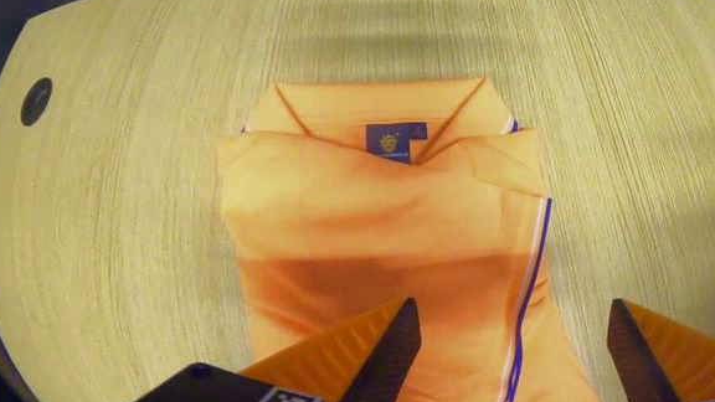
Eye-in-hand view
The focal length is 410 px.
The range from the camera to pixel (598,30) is 10.6 inches.
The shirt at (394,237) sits 9.4 inches from the camera.
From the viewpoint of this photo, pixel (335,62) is 11.8 inches away.
